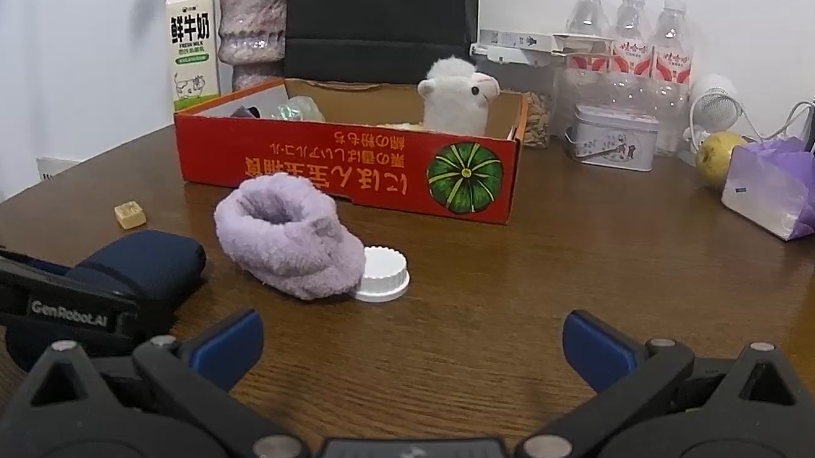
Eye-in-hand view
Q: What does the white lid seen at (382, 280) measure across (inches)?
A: That'd be about 1.1 inches.
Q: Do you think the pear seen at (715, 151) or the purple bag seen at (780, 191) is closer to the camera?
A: Going with the purple bag.
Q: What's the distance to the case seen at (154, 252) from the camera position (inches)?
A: 9.5 inches from the camera.
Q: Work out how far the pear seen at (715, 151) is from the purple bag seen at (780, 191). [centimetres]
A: Estimated: 11.0 centimetres.
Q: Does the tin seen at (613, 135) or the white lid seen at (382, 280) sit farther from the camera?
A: The tin sits farther back.
